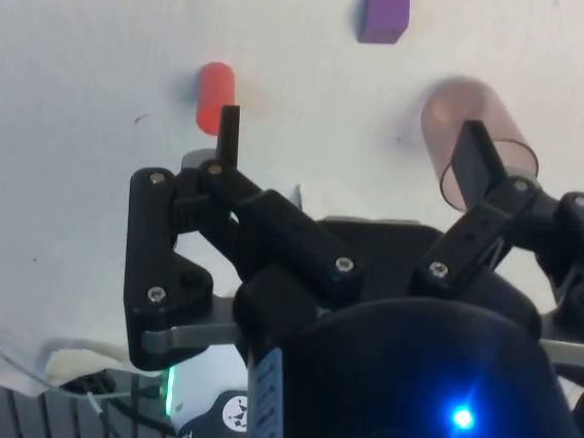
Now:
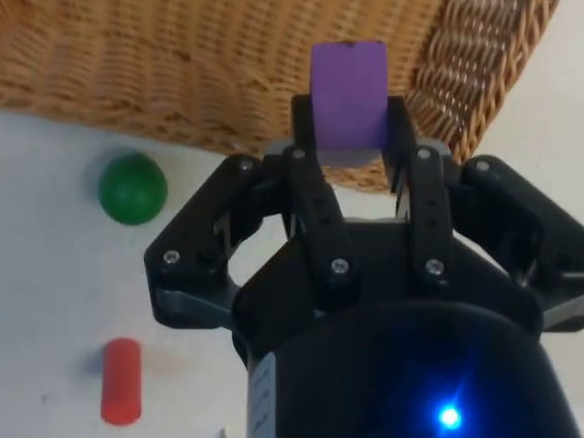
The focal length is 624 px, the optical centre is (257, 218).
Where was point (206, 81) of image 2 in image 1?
out of view
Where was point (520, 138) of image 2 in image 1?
out of view
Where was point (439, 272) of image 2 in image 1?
moved
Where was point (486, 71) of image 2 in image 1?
out of view
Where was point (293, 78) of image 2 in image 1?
out of view
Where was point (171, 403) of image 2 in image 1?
[254, 149]
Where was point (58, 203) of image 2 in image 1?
out of view
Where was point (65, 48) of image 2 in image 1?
out of view
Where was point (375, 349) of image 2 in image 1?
on the gripper
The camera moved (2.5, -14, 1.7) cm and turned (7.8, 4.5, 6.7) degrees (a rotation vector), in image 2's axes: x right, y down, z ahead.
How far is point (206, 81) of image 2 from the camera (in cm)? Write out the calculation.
Same point in image 1: out of view, so can't triangulate
Depth ≈ 35.8 cm
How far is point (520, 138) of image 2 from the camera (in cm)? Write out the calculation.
Same point in image 1: out of view, so can't triangulate
Depth ≈ 42.8 cm
